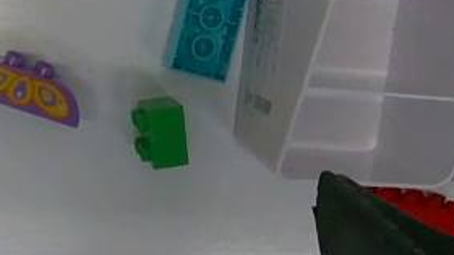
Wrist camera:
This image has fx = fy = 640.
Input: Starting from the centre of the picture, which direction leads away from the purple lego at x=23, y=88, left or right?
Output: right
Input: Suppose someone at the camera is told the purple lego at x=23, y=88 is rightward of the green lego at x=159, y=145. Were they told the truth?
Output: no
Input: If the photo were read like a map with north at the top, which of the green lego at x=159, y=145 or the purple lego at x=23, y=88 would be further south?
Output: the green lego
